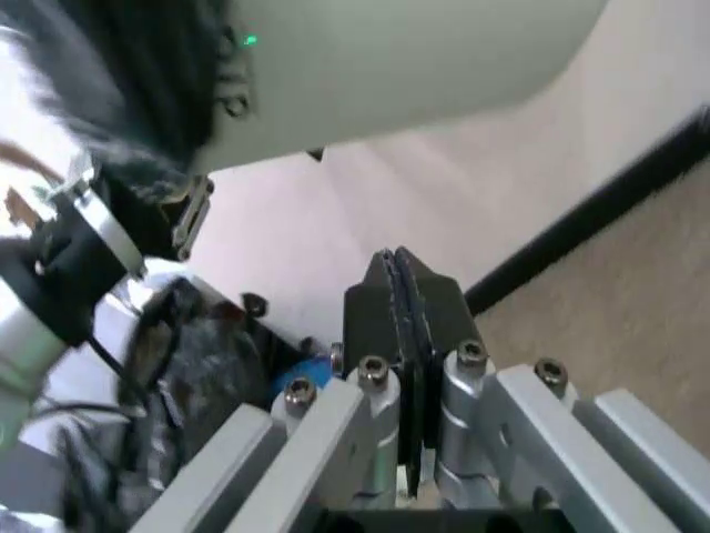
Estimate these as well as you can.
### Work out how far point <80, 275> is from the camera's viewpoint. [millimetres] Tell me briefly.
227 mm or so.

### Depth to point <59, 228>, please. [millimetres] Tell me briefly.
Roughly 226 mm.

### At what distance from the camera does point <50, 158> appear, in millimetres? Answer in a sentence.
It's about 699 mm away.

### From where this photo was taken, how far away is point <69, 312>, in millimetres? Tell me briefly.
Roughly 224 mm.

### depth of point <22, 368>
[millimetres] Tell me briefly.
Somewhere near 213 mm.

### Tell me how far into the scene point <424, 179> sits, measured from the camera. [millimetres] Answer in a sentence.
The camera is 570 mm from point <424, 179>.

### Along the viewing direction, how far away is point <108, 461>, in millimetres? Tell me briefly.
Depth: 1014 mm.

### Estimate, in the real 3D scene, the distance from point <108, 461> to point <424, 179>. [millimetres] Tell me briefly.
1047 mm

